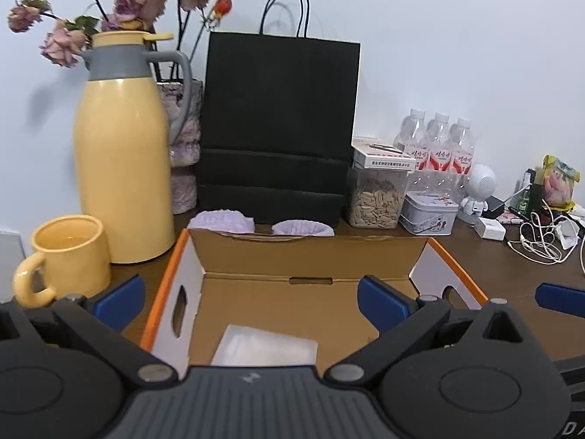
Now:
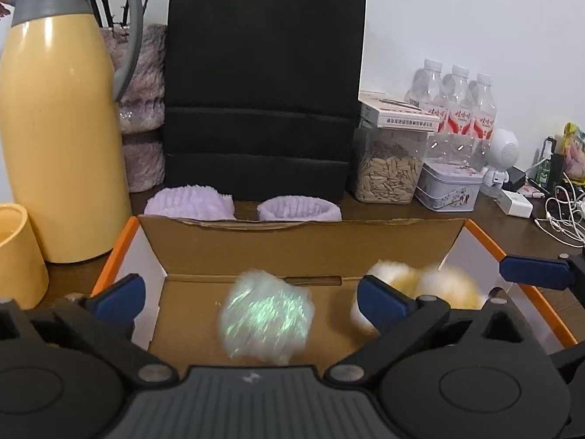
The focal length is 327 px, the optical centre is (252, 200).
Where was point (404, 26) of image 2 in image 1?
[394, 80]
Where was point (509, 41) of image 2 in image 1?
[489, 86]
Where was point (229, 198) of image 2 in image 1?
[251, 219]
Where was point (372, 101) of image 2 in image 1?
[362, 146]
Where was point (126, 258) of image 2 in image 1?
[182, 257]
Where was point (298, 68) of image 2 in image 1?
[305, 121]
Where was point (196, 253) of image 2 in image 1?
[228, 257]
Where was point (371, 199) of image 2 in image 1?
[362, 225]
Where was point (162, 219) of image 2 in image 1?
[205, 231]
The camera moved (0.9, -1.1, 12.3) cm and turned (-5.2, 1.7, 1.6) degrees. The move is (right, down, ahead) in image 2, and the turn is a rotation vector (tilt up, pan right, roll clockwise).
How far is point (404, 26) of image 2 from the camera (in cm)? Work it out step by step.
Same point in image 1: (394, 80)
Lens distortion: too large to triangulate
Estimated depth: about 45.4 cm
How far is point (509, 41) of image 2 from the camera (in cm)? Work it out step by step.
Same point in image 1: (489, 86)
Lens distortion: too large to triangulate
Estimated depth: about 44.3 cm
